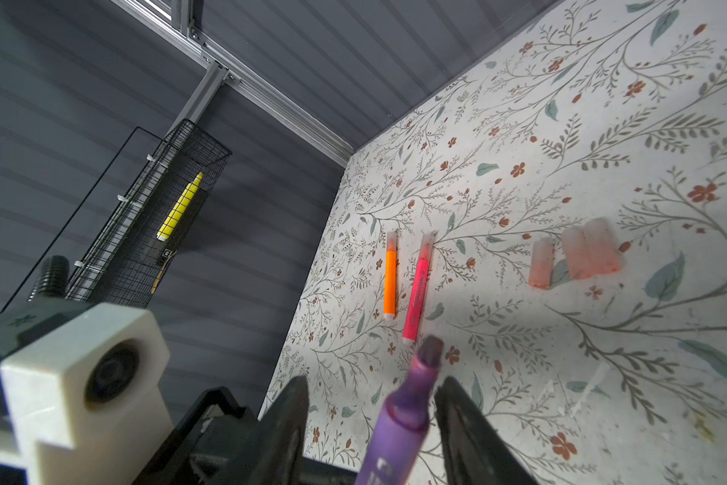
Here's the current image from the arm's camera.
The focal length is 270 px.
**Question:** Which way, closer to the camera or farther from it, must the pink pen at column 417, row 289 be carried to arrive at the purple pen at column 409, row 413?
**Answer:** closer

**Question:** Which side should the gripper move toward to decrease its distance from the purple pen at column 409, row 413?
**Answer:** right

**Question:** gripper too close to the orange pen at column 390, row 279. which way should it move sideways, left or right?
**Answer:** left

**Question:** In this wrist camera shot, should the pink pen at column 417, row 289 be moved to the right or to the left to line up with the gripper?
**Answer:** left

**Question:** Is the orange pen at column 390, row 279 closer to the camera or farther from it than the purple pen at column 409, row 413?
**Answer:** farther

